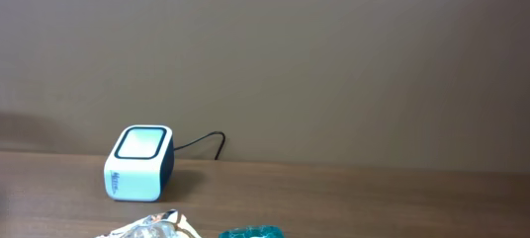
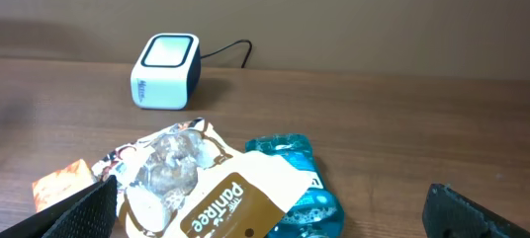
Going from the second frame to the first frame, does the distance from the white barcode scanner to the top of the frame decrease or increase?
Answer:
increase
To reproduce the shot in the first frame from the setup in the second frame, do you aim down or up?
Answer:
up
